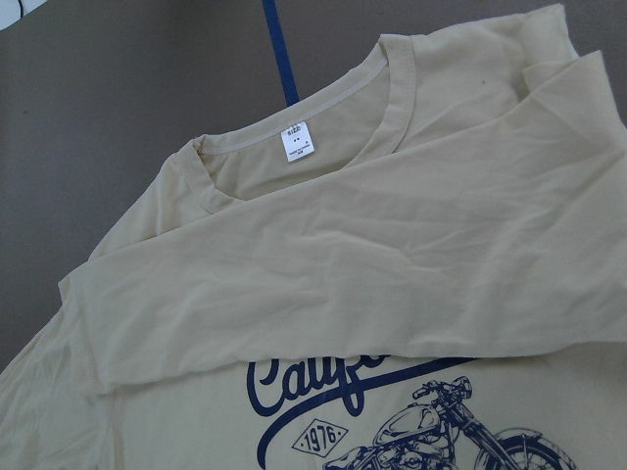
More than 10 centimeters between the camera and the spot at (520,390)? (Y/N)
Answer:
Y
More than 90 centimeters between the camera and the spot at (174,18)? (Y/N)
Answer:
N
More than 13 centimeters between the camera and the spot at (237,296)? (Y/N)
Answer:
Y
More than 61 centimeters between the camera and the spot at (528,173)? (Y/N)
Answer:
N
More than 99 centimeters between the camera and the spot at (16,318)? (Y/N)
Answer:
N
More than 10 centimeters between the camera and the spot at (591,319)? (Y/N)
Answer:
Y
